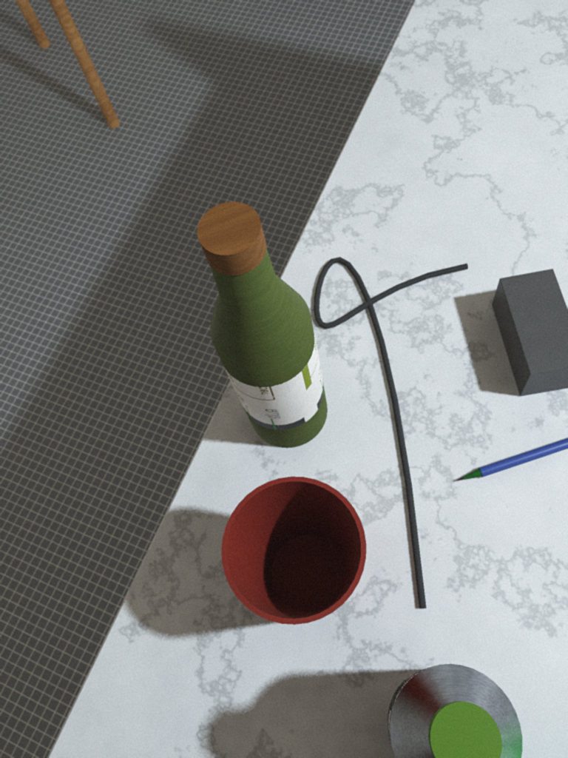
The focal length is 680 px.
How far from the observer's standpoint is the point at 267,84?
1.664 meters

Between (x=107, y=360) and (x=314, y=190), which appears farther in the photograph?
(x=314, y=190)

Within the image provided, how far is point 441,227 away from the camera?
1.889 ft

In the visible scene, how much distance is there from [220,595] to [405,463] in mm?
160

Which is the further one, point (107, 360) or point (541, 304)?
point (107, 360)

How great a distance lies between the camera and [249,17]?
176.9 centimetres

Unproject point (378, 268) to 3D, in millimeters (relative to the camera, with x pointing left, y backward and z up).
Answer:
(-78, -567, 92)

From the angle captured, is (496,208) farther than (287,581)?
Yes

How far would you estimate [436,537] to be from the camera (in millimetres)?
473

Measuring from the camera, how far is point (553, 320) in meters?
0.485

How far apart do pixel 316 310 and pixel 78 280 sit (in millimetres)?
1067

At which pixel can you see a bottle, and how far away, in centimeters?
(262, 330), 36.7 centimeters

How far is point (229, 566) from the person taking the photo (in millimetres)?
387

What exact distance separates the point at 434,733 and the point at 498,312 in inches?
12.65

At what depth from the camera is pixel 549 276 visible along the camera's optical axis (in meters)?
0.500

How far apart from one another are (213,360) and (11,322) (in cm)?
46.4

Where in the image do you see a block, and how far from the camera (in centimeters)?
(534, 330), 48.4 centimeters

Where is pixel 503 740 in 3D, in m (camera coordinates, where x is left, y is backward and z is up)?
(-0.101, -0.314, -0.166)

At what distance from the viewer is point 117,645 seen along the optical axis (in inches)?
18.51
